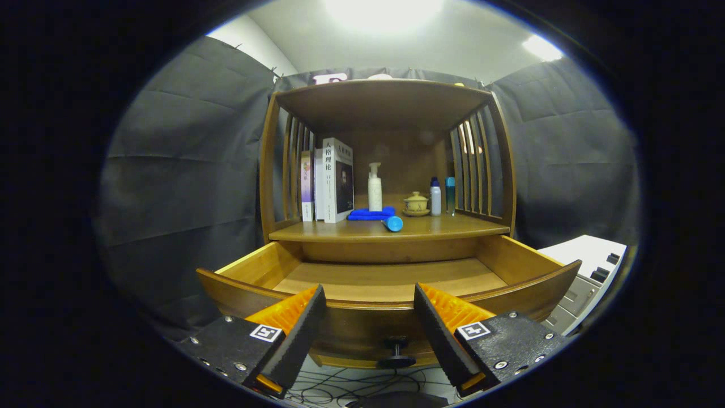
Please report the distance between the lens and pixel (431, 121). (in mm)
approx. 541 mm
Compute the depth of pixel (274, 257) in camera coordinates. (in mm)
approx. 339 mm
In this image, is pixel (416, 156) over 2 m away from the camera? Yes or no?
no
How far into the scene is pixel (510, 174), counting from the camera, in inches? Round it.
approx. 12 in
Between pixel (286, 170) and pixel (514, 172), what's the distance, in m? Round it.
approx. 0.55 m
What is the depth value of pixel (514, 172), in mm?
approx. 301 mm
